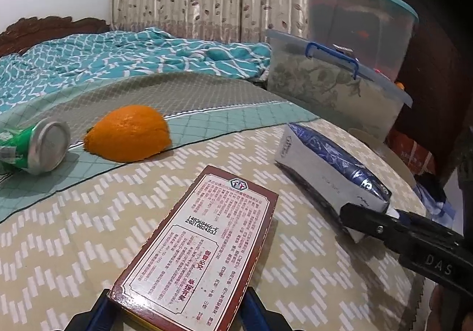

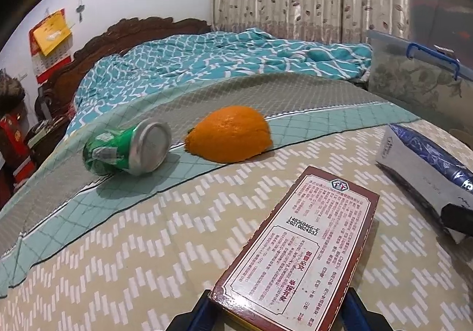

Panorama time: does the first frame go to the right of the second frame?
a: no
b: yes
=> b
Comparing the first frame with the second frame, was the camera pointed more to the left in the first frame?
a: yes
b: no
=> b
